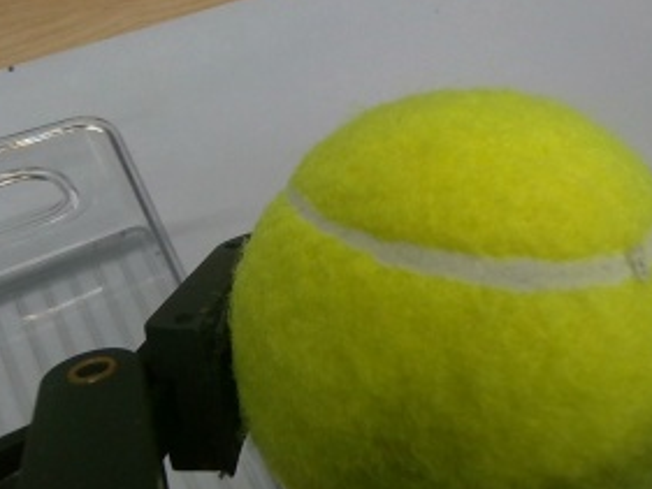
Operator: Roughly how far is the fuzzy yellow-green tennis ball at (474, 316) from point (145, 269) in the actual scene? [centimeters] Digits only.
Robot: 21.1
Operator: Does the camera see point (145, 269) at a greater distance than the fuzzy yellow-green tennis ball at (474, 316)?
Robot: yep
Operator: Am I right that point (45, 198) is closer to the camera than point (599, 114), or not?
Robot: yep
Operator: I need to know which of point (414, 68) and point (93, 198) is farther from the camera.
Robot: point (414, 68)
Operator: Ranking point (462, 237) and point (138, 3) by distance from the camera, which comes out farther?
Robot: point (138, 3)
Operator: Between point (138, 3) and point (462, 237), how far is it? [centimeters] Digits only.
Robot: 30.5
